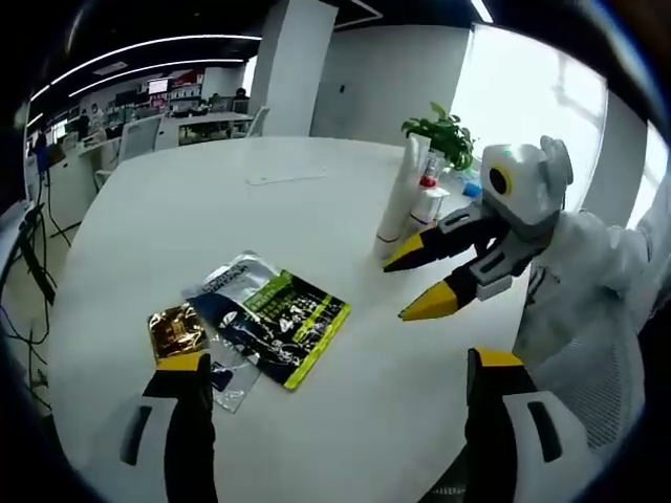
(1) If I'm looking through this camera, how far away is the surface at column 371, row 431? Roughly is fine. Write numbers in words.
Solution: Six inches
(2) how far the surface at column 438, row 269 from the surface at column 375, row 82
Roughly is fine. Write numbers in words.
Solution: One hundred twenty-two inches
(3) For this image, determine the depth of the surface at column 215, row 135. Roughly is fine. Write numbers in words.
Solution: One hundred five inches
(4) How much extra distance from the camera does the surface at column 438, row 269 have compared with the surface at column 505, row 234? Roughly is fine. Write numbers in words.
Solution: Seven inches
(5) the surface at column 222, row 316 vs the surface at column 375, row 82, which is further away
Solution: The surface at column 375, row 82
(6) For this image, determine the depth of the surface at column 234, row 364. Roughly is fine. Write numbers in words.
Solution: Seven inches
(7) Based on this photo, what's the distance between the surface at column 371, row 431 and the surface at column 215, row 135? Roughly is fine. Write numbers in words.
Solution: One hundred forty-seven inches
